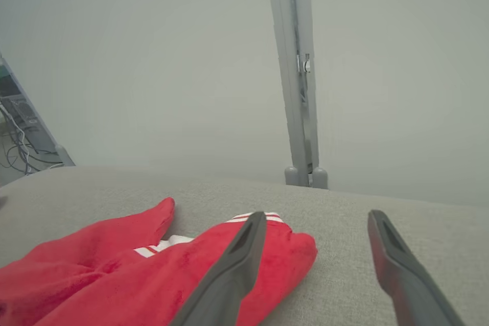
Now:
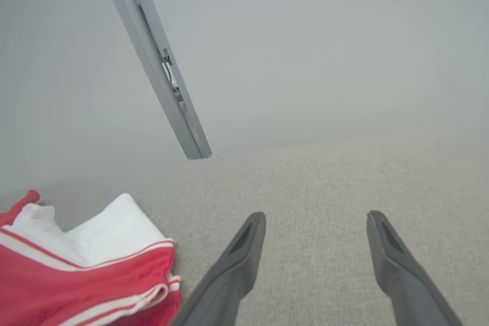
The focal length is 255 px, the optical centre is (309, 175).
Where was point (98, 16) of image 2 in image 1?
[251, 11]
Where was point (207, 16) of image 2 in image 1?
[364, 27]
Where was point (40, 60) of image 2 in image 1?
[185, 45]
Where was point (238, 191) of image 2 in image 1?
hidden
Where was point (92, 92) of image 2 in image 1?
[225, 85]
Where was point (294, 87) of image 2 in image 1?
[436, 120]
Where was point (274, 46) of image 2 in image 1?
[430, 71]
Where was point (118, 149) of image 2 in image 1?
[232, 142]
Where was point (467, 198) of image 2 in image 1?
out of view
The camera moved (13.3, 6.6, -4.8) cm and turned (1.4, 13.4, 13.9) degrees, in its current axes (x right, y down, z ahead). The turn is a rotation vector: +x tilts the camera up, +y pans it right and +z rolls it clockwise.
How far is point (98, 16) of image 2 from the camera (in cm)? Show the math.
Same point in image 1: (251, 11)
Lens distortion: too large to triangulate
Estimated depth ~ 48.9 cm
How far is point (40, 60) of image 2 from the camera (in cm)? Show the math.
Same point in image 1: (185, 45)
Lens distortion: too large to triangulate
Estimated depth ~ 52.7 cm
